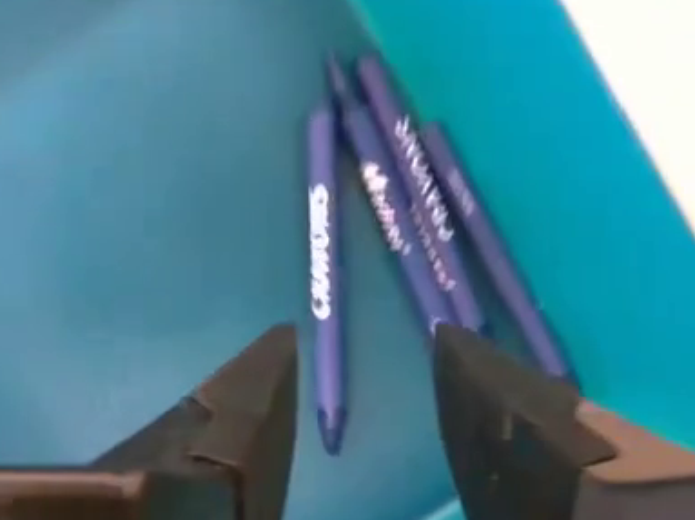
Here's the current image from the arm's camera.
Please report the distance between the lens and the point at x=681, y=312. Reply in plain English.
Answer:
The point at x=681, y=312 has a depth from the camera of 110 millimetres.
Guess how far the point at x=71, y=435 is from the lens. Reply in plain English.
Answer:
The point at x=71, y=435 sits 150 millimetres from the camera.
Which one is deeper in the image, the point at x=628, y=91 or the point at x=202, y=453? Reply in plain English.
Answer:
Of the pair the point at x=202, y=453 and the point at x=628, y=91, the one farther out is the point at x=628, y=91.
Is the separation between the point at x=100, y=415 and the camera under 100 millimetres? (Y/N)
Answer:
N
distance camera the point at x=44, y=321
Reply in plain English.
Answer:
The camera sees the point at x=44, y=321 at a depth of 147 millimetres.
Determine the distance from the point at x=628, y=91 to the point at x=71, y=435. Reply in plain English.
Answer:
The Euclidean distance from the point at x=628, y=91 to the point at x=71, y=435 measures 173 millimetres.
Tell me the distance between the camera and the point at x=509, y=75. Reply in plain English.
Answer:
From the lens, the point at x=509, y=75 is about 112 millimetres away.
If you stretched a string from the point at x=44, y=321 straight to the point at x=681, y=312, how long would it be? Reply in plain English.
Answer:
The point at x=681, y=312 lies at a distance from the point at x=44, y=321 of about 144 millimetres.
